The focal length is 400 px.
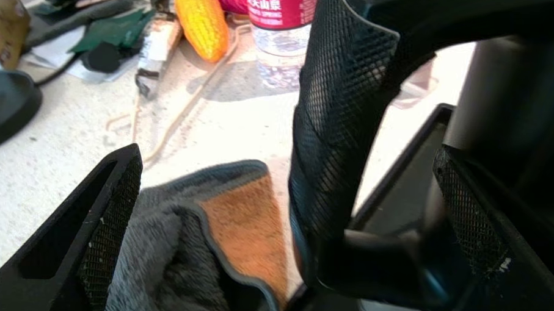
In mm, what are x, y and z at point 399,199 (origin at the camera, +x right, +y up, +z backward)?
(79, -29, -260)

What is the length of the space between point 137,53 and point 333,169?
1.324 feet

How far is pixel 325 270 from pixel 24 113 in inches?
14.48

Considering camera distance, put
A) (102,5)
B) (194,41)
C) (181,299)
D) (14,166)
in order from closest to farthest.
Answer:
(181,299), (14,166), (194,41), (102,5)

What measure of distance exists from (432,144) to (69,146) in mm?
303

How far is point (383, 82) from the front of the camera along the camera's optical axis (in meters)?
0.093

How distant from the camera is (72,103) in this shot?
400 mm

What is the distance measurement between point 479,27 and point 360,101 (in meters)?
0.029

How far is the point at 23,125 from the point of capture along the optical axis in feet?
1.242

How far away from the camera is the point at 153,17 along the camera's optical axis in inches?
17.70

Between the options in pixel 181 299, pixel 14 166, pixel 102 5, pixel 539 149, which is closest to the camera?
pixel 539 149

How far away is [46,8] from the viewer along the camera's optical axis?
56.1 centimetres

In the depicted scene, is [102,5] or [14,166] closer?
[14,166]

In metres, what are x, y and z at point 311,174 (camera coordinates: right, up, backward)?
(0.010, -0.006, -0.115)

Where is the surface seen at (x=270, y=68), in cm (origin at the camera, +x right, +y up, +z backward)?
(-0.6, 7.7, -35.8)

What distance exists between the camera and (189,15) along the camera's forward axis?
1.394ft

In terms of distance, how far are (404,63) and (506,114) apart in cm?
3.8

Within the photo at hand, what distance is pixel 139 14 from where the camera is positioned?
475mm

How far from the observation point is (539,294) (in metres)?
0.079

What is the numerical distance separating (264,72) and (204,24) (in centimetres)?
9.6

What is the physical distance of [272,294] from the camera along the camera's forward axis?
0.192 m

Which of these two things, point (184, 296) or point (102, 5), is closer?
point (184, 296)

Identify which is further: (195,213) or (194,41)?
(194,41)
